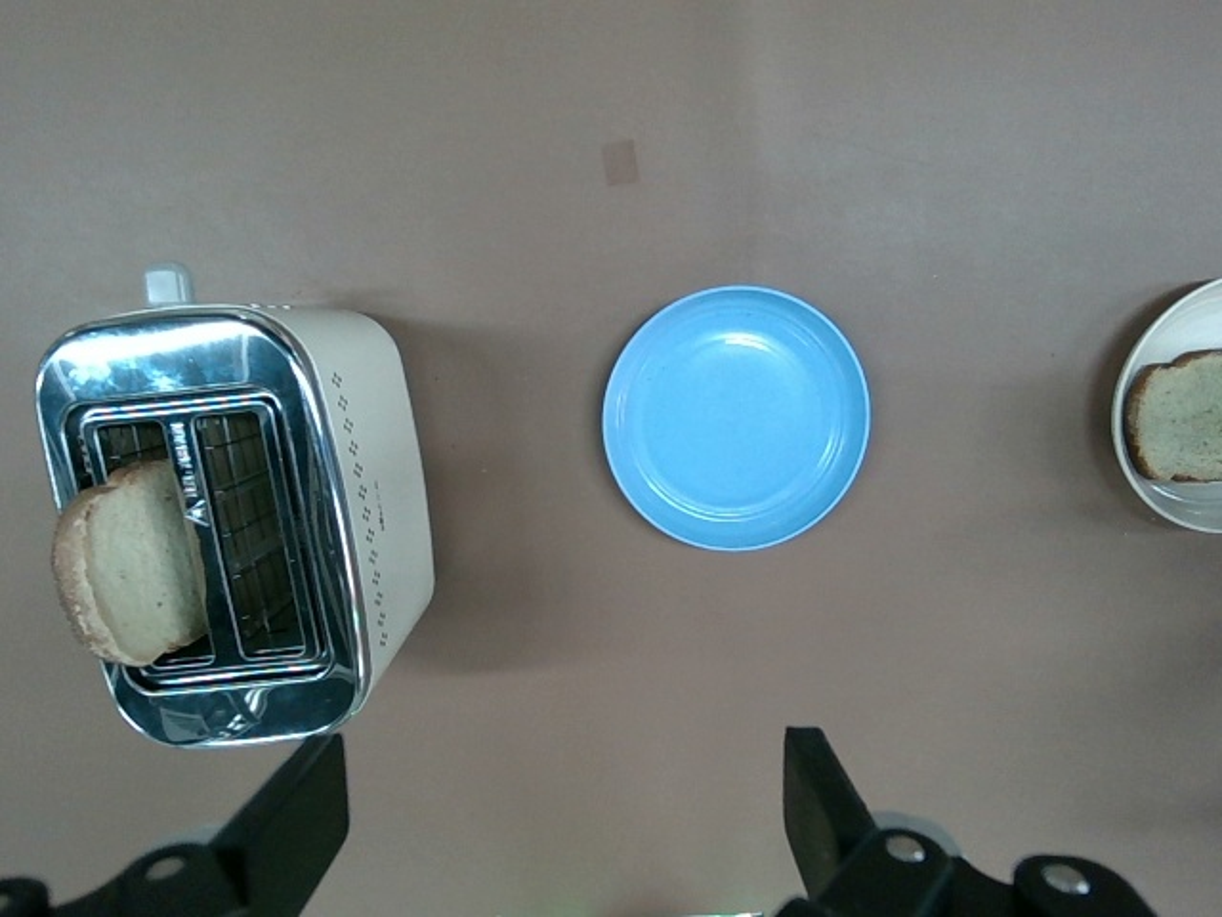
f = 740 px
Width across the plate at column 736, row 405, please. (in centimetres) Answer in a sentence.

The real-world width of the plate at column 736, row 405 is close to 19.9 centimetres.

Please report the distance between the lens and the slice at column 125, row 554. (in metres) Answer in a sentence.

The slice at column 125, row 554 has a depth from the camera of 0.376 metres.

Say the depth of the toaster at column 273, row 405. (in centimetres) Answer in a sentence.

Along the camera's viewing axis, the toaster at column 273, row 405 is 38.5 centimetres out.

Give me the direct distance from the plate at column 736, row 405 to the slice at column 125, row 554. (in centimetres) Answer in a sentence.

A string stretched from the plate at column 736, row 405 to the slice at column 125, row 554 would measure 39.9 centimetres.

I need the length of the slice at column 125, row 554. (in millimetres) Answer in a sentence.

The estimated length of the slice at column 125, row 554 is 96 millimetres.

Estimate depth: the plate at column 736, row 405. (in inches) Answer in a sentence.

The camera is separated from the plate at column 736, row 405 by 22.0 inches.

